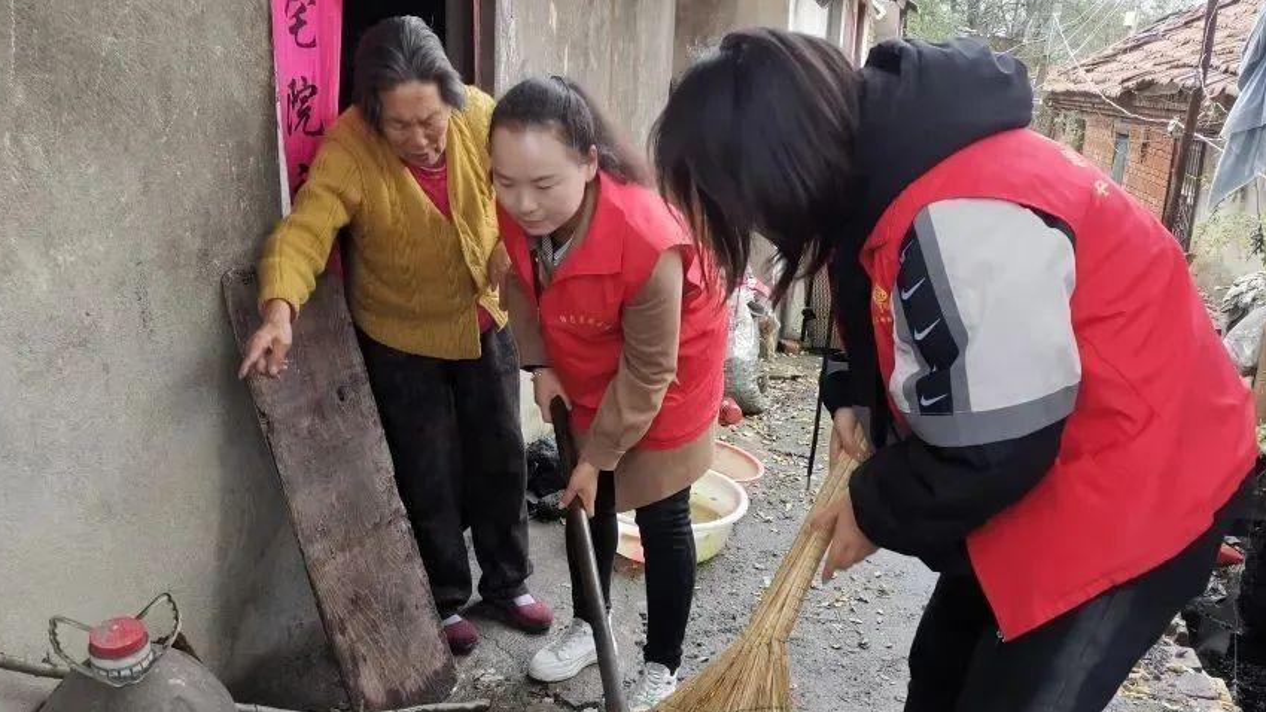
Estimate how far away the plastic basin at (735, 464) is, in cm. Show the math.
Edge pixels: (714, 449), (764, 474)
Physical span ≈ 31.1 cm
Apparent span = √((764 − 714)² + (474 − 449)²) = 56 px
Focal length ≈ 910 px
Depth = focal length × physical span ÷ apparent span = 910 × 31.1 ÷ 56 = 505.4 cm
